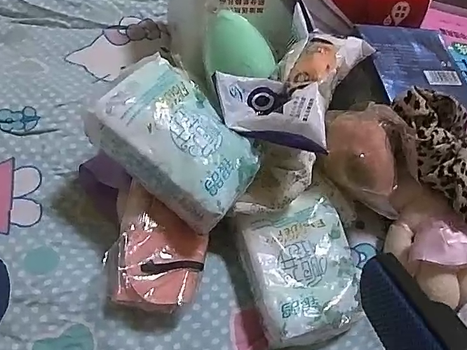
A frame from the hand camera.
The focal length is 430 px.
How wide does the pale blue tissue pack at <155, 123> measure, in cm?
5.0 cm
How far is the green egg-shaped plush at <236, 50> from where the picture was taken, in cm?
23.2 cm
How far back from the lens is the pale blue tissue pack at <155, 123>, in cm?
18.5 cm
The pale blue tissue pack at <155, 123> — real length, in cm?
7.2 cm
